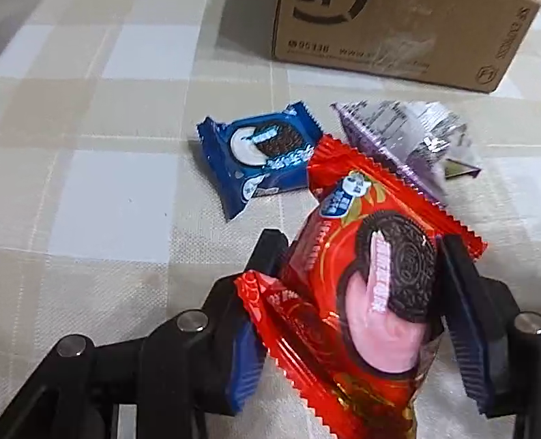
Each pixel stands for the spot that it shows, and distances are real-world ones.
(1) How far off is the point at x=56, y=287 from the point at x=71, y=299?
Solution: 1.3 cm
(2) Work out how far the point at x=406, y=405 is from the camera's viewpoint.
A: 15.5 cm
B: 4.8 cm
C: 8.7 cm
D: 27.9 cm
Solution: C: 8.7 cm
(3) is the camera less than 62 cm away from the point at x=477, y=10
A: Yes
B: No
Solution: A: Yes
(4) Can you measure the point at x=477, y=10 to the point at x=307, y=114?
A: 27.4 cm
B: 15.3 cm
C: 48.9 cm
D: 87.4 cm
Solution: B: 15.3 cm
